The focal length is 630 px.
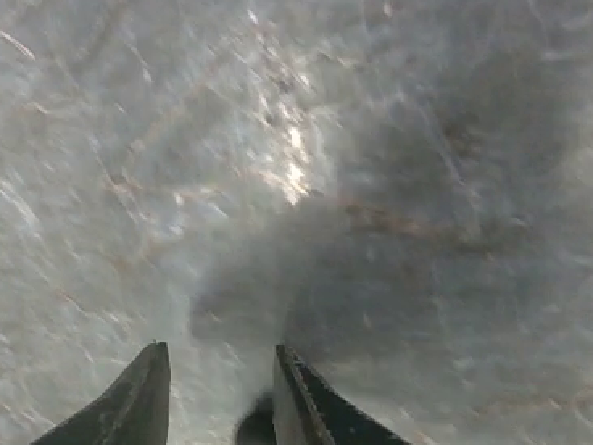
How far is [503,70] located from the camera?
0.385 ft

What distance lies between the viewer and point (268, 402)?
0.514ft

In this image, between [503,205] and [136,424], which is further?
[503,205]

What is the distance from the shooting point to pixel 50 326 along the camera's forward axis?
0.172 metres

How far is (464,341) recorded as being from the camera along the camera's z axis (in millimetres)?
135

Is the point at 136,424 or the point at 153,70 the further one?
the point at 153,70

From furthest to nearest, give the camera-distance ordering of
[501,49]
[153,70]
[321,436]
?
[153,70] > [501,49] > [321,436]

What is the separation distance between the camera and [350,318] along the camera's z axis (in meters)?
0.142

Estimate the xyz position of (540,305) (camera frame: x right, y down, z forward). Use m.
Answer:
(0.048, 0.017, 0.128)

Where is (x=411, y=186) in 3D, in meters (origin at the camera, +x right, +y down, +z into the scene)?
(0.022, -0.007, 0.129)

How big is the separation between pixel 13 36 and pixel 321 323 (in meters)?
0.099

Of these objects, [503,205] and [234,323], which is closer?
[503,205]

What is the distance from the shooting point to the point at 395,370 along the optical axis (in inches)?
5.62

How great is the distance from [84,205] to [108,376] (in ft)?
0.166

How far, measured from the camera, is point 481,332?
13.4 cm

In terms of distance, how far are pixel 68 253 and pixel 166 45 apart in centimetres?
6.2

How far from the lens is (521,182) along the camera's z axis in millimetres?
122

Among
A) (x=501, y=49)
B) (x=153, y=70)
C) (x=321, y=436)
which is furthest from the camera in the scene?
(x=153, y=70)

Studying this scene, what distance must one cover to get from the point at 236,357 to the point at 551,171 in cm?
8.2

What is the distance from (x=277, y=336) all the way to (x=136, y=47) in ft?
0.239

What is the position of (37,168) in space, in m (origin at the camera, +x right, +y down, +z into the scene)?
(-0.066, -0.014, 0.156)

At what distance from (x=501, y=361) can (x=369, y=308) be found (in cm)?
2.9

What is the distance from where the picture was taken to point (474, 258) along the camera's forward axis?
12.9cm
